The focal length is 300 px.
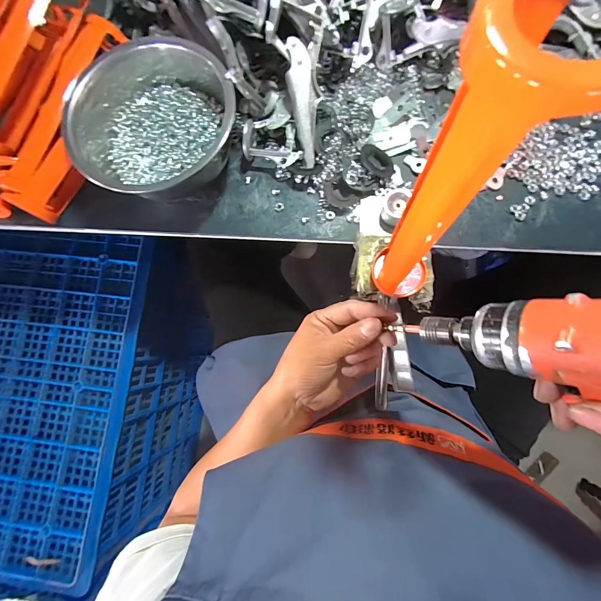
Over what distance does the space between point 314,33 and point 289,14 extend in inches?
1.28

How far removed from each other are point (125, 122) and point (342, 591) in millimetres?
502

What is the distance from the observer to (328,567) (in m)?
0.174

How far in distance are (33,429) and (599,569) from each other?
77.6cm

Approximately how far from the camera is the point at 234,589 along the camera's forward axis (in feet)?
0.574

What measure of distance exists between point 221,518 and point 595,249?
467mm

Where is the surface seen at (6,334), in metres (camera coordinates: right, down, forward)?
(-0.577, 0.067, 0.592)

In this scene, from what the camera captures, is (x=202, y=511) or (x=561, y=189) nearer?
(x=202, y=511)

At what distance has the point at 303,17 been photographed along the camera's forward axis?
32.6 centimetres

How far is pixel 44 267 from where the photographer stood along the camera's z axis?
58.9cm

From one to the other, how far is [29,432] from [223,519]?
571mm

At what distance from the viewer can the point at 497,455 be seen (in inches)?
10.59

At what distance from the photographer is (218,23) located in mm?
326

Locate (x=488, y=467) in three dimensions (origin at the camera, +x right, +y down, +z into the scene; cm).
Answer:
(15.3, 13.6, 24.5)

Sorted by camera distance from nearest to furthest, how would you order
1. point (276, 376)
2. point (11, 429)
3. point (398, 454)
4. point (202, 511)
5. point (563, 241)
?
point (202, 511)
point (398, 454)
point (276, 376)
point (563, 241)
point (11, 429)

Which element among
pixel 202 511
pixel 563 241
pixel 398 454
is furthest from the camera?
pixel 563 241

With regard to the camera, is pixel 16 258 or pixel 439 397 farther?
pixel 16 258

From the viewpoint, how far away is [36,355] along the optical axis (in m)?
0.580

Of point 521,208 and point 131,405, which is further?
point 131,405

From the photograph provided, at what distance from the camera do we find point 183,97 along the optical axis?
37.8 centimetres

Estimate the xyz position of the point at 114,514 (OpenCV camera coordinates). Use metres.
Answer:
(-0.356, 0.409, 0.577)

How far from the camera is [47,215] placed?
1.197 feet
